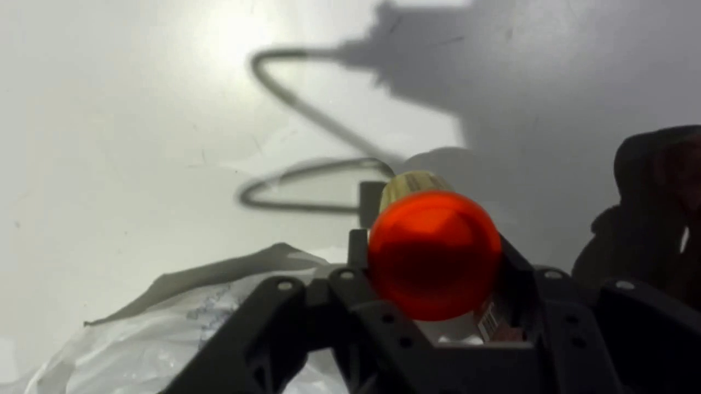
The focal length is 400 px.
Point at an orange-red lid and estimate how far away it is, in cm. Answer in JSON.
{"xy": [435, 251], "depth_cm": 14.6}
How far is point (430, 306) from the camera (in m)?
0.147
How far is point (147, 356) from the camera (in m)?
0.201
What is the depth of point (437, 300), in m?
0.148
